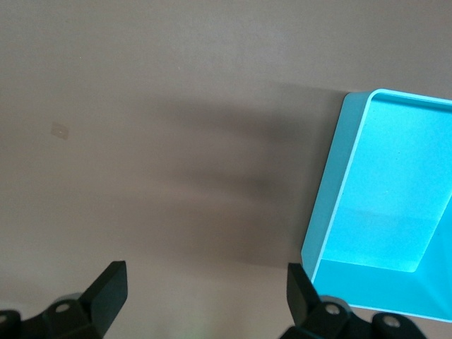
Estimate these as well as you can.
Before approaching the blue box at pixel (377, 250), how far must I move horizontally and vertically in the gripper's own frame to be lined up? Right: 11.4 in, then down: 4.9 in
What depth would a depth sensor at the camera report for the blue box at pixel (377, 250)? 19.6 in
